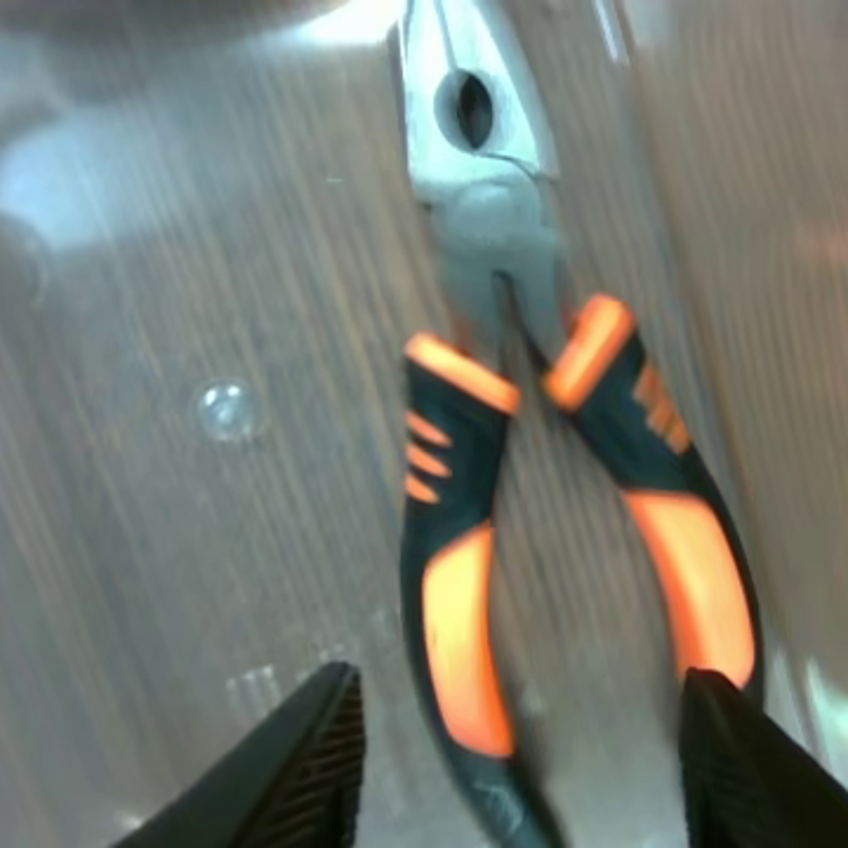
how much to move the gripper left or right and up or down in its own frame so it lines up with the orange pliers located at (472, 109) left 8 millimetres, then up 66 millimetres
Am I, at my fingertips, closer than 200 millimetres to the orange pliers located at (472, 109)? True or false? true
